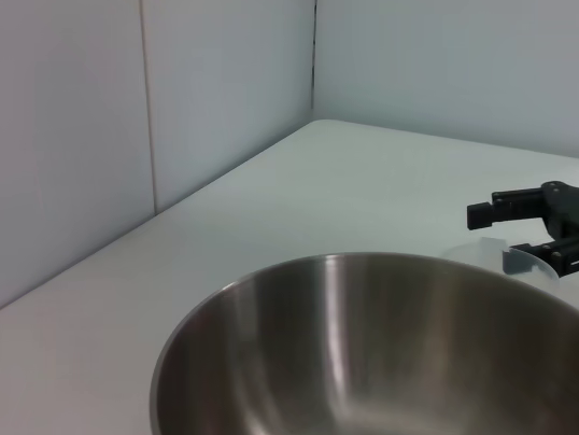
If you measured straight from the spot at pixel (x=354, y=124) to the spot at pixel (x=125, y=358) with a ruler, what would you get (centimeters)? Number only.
56.8
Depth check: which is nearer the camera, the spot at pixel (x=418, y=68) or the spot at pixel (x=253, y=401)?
spot at pixel (x=253, y=401)
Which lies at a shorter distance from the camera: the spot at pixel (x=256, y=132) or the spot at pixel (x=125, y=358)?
spot at pixel (x=125, y=358)
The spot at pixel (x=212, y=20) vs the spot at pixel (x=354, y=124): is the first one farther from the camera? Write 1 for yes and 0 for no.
0
